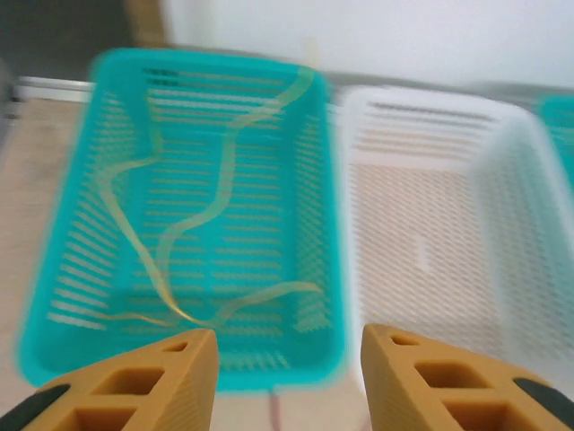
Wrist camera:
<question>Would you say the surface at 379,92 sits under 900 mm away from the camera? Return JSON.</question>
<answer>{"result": true}</answer>
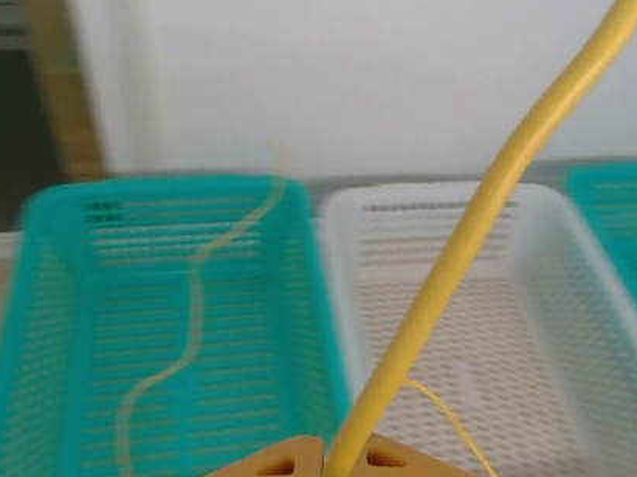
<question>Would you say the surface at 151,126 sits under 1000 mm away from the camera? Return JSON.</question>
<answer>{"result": true}</answer>
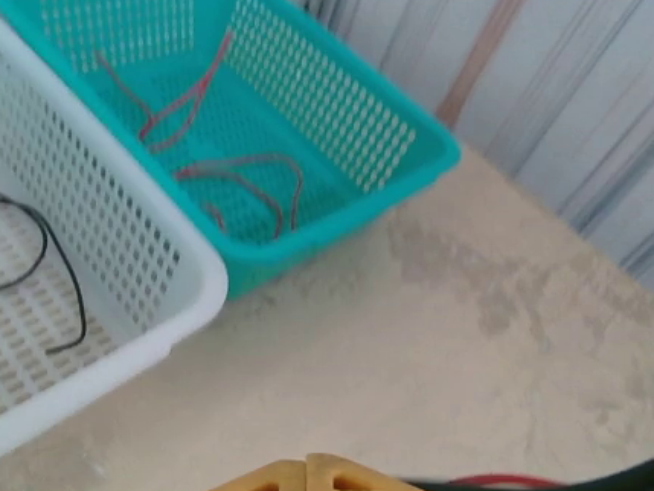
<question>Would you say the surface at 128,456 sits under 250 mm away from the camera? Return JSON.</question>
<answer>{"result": false}</answer>
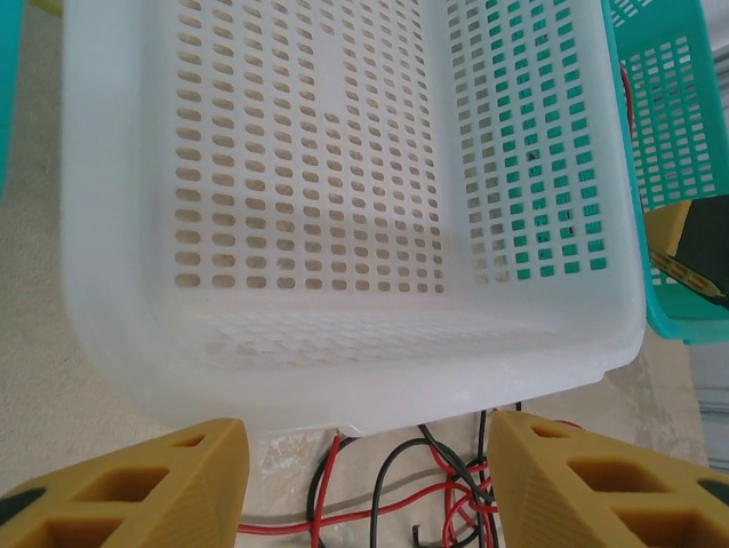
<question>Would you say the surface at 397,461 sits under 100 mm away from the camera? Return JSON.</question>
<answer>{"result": false}</answer>
